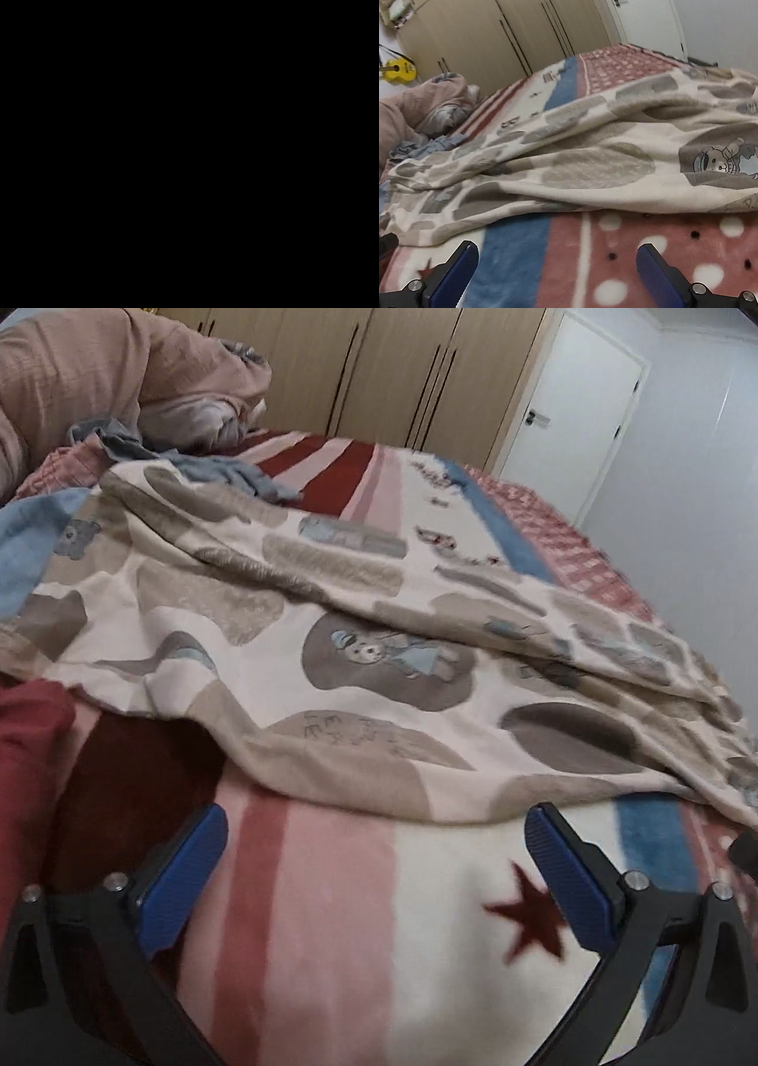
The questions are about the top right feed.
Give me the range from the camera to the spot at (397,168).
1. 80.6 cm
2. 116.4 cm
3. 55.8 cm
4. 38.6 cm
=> 4
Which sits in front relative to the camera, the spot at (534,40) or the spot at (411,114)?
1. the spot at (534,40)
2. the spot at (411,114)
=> 2
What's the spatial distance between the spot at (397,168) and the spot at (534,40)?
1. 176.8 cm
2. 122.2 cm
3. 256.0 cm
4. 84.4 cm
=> 1
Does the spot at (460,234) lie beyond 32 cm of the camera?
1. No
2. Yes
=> 1
